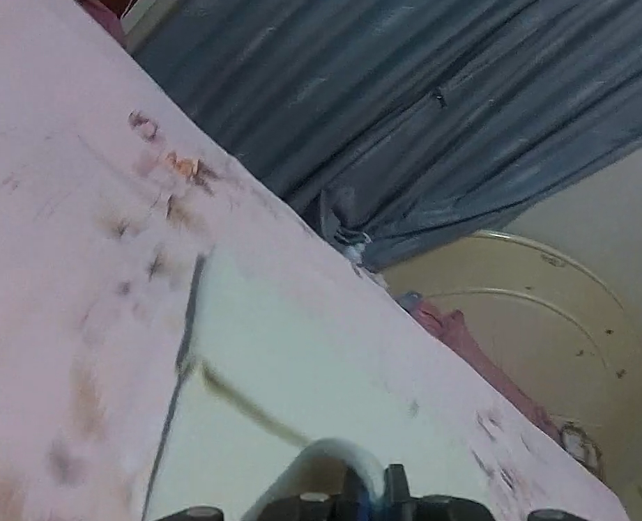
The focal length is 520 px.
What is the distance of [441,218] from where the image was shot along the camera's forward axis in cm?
177.9

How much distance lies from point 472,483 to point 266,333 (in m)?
0.282

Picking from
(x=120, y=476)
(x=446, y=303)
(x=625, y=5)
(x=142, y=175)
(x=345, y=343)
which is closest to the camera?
(x=120, y=476)

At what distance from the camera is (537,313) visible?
1.976 m

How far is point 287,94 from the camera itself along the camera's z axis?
1.628m

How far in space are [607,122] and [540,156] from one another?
301 millimetres

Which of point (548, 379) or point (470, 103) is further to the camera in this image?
point (548, 379)

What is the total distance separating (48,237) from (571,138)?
5.936 feet

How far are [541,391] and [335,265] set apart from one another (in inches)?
74.19

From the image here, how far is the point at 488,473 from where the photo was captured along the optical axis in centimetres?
53.7

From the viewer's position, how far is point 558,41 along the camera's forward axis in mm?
1534

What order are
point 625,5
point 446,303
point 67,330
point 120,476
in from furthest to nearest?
1. point 446,303
2. point 625,5
3. point 67,330
4. point 120,476

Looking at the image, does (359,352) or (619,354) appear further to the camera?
(619,354)

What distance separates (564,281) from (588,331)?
0.985 feet

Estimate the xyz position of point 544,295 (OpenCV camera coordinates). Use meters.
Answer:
(0.891, 0.122, 1.947)

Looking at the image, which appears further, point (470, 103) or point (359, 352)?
point (470, 103)

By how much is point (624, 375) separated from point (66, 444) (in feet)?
8.184

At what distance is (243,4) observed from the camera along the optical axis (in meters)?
1.504

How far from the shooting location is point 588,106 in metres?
1.633

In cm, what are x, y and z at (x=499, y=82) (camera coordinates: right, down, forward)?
(57.6, -62.0, 160.8)

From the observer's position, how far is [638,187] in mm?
1766

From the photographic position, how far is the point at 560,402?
216.4 centimetres

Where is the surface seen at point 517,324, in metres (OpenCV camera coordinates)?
(0.799, 0.249, 1.998)
